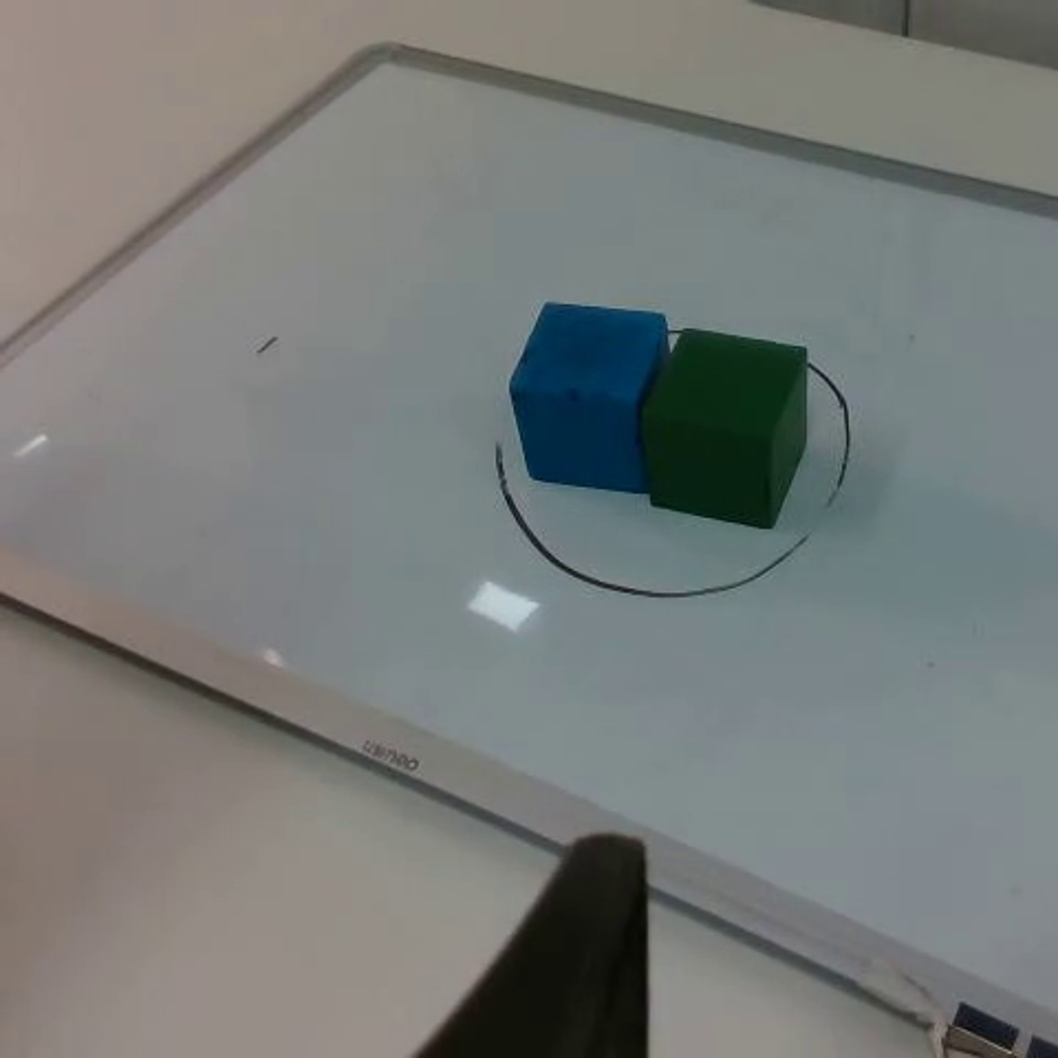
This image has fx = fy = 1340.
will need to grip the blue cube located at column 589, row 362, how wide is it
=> The blue cube located at column 589, row 362: about 4.9 centimeters.
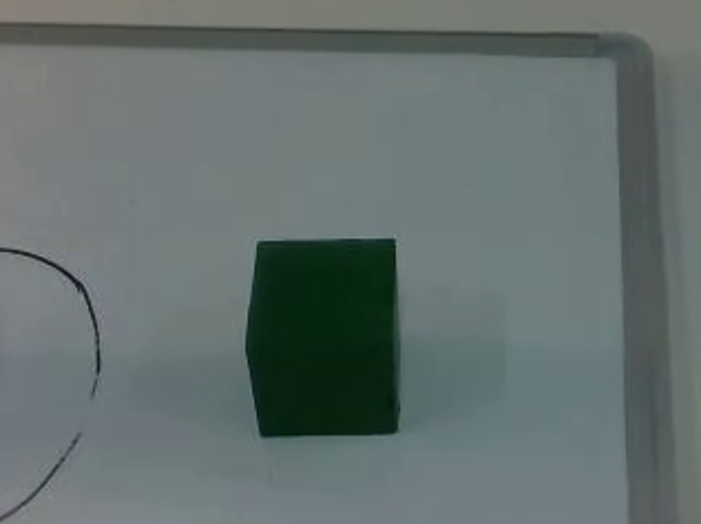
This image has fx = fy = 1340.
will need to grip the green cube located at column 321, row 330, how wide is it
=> The green cube located at column 321, row 330: about 4.9 centimeters.
